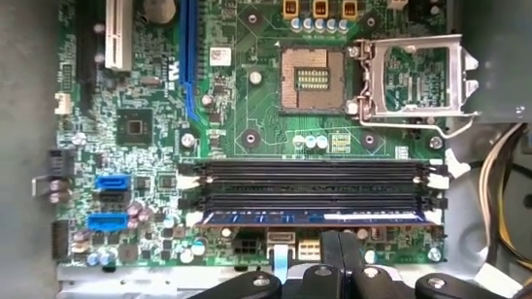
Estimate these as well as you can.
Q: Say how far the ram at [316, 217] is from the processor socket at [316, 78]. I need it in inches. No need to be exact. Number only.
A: 3
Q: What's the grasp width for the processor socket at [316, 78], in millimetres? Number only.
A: 39
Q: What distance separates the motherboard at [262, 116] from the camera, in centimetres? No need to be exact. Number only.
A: 24
